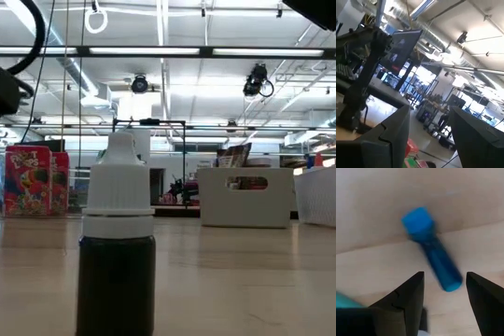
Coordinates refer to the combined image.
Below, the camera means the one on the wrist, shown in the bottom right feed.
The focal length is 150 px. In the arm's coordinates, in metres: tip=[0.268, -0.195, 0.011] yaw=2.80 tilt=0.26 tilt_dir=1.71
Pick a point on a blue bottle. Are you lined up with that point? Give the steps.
Blue bottle: pixel (432, 247)
Spot straight below the gripper: (446, 279)
Error right in the image ~ -0.009 m
Error up in the image ~ 0.023 m
Image right, in the arm's axes = (cos(yaw), sin(yaw)) = (cos(2.80), sin(2.80)) = (-0.942, 0.335)
Image up, in the arm's axes = (-sin(yaw), cos(yaw)) = (-0.335, -0.942)
Move = error right * image right + error up * image up = -0.009 * (-0.942, 0.335) + 0.023 * (-0.335, -0.942) = (0.001, -0.025) m
New position = tip + move = (0.268, -0.195) + (0.001, -0.025) = (0.269, -0.220) m
Distance to move = sqrt(0.001**2 + (-0.025)**2) = 0.025 m
Lined up (within 0.02 m)? 0.025 >= 0.02, so no
